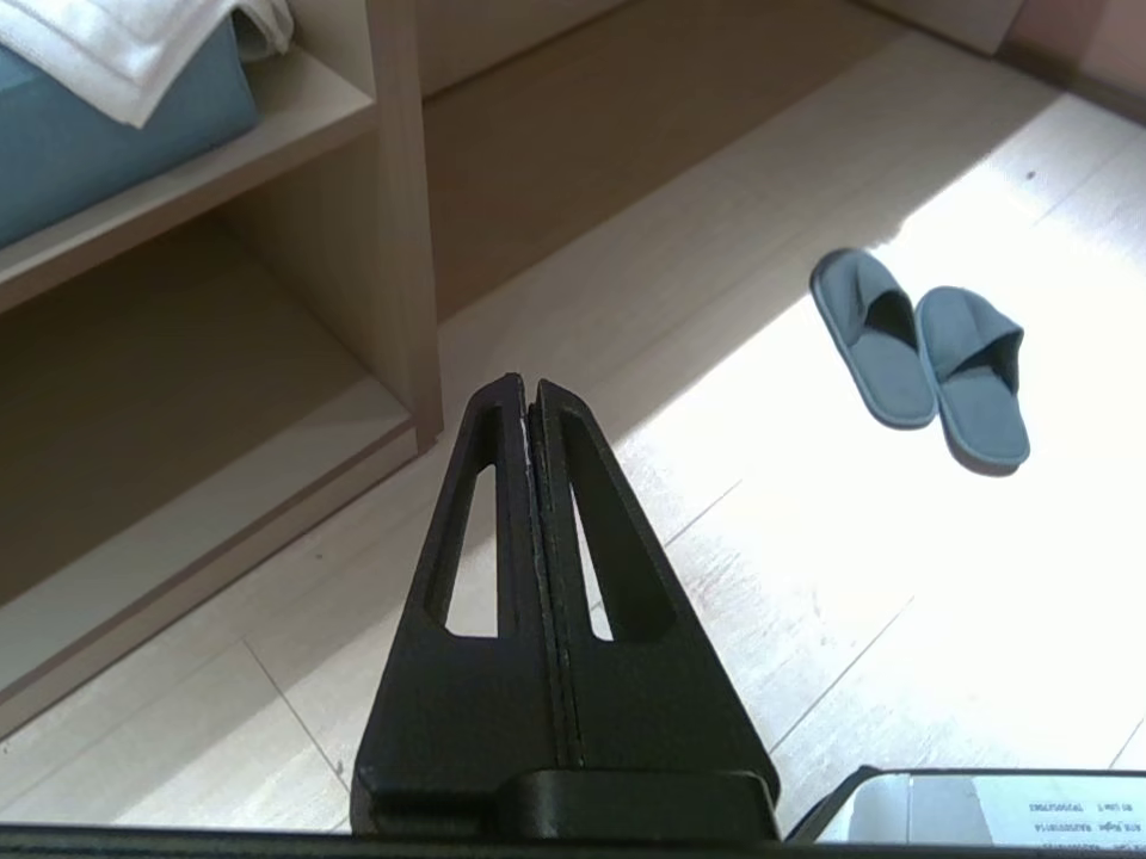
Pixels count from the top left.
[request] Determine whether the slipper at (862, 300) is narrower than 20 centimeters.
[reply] Yep.
